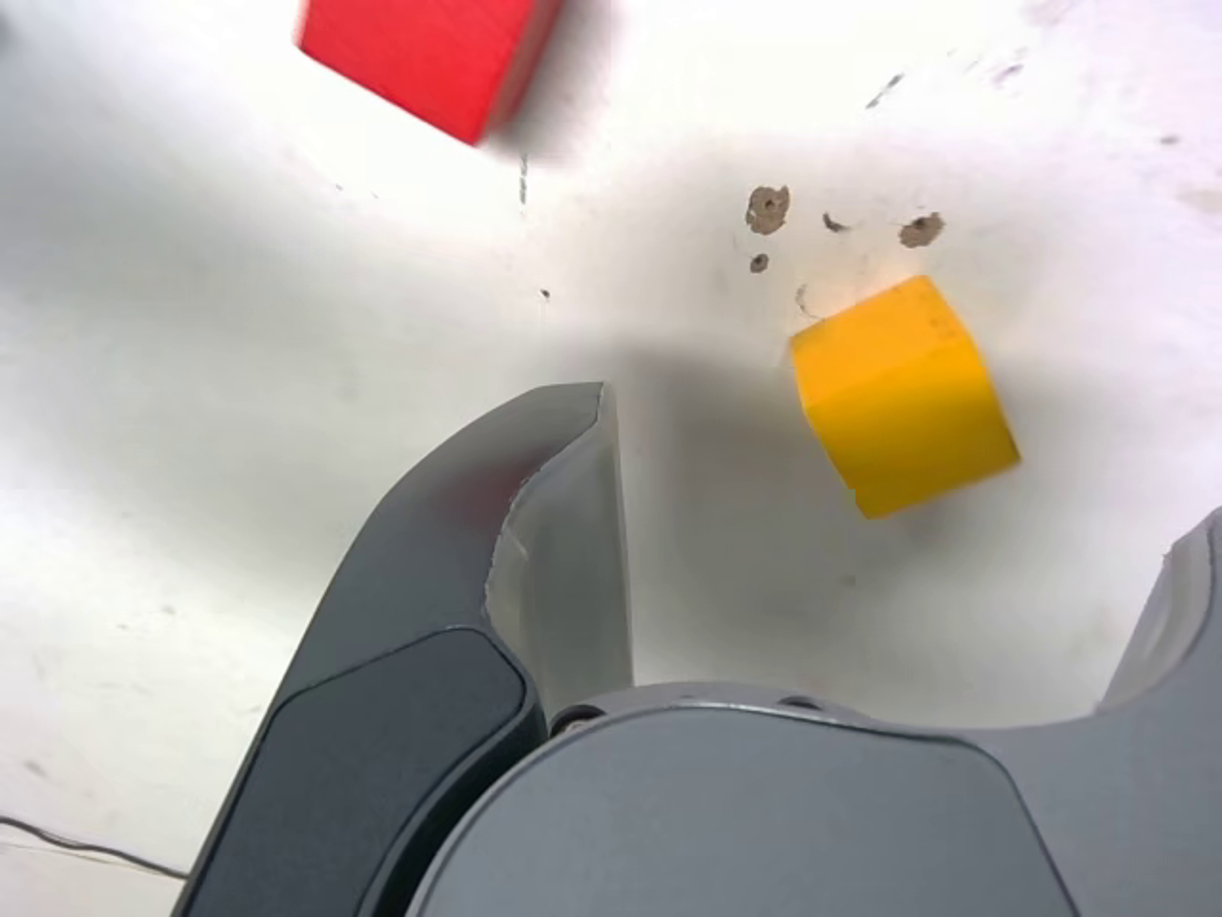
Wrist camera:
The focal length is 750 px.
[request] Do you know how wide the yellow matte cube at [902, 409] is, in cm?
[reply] 3.9 cm
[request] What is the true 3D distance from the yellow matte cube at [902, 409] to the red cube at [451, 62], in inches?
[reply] 4.8 in
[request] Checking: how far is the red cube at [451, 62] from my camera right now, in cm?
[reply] 14.5 cm
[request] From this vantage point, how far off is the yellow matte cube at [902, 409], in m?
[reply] 0.174 m
